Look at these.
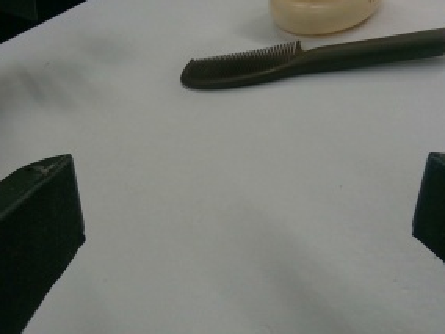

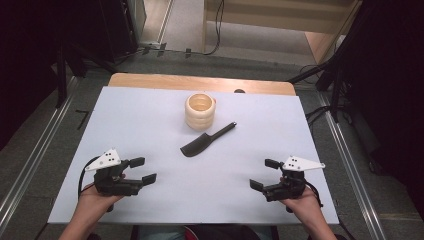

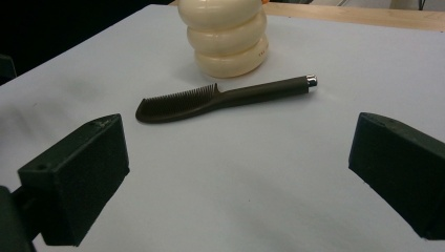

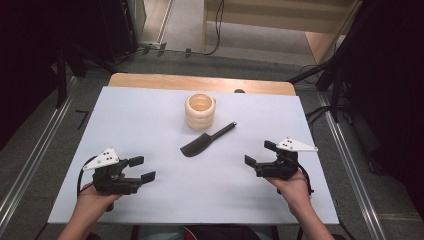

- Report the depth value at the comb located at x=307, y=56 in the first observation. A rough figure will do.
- 265 mm
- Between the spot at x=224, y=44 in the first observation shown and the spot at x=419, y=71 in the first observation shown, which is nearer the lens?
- the spot at x=419, y=71 in the first observation shown
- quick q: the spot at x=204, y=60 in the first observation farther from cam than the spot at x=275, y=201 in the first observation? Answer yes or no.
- yes
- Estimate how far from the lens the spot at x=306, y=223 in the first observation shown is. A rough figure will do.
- 181 mm
